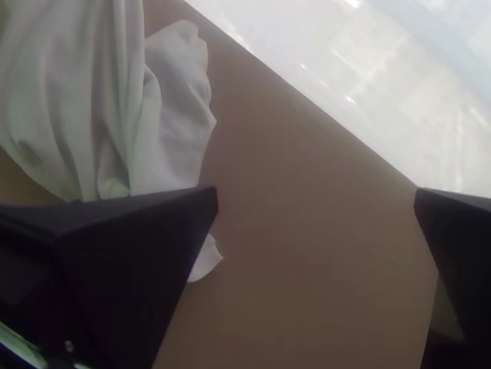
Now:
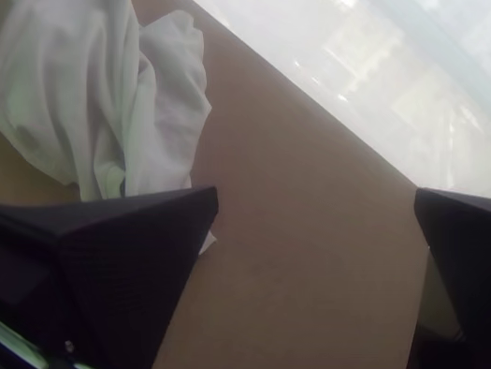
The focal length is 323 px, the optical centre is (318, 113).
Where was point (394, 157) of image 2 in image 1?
[402, 159]
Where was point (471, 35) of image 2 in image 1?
[478, 35]
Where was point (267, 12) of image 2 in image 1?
[271, 16]
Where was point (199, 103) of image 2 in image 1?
[204, 117]
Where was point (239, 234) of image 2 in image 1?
[247, 245]
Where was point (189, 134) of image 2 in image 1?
[194, 150]
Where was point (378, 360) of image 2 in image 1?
[385, 365]
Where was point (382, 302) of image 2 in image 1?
[390, 309]
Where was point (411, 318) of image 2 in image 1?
[418, 324]
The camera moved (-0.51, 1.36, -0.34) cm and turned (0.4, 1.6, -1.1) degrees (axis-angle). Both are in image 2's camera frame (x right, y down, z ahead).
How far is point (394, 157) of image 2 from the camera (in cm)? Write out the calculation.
In image 1: (402, 159)
Lens distortion: small
Without the rotation = (402, 159) rotated by (-0.4, -1.6, 1.1) degrees = (392, 162)
Parallax in y = 162 - 157 = 5 px, too small to triangulate
Estimated depth ≈ 83.0 cm
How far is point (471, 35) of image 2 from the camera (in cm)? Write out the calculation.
In image 1: (478, 35)
Lens distortion: too large to triangulate
Estimated depth ≈ 61.2 cm
